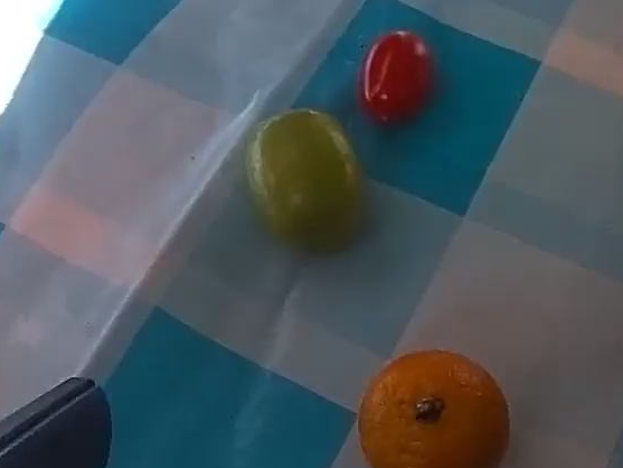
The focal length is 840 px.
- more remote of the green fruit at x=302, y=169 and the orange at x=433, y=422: green fruit
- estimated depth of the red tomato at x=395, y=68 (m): 0.214
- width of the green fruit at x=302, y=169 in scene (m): 0.025
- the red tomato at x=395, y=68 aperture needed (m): 0.019
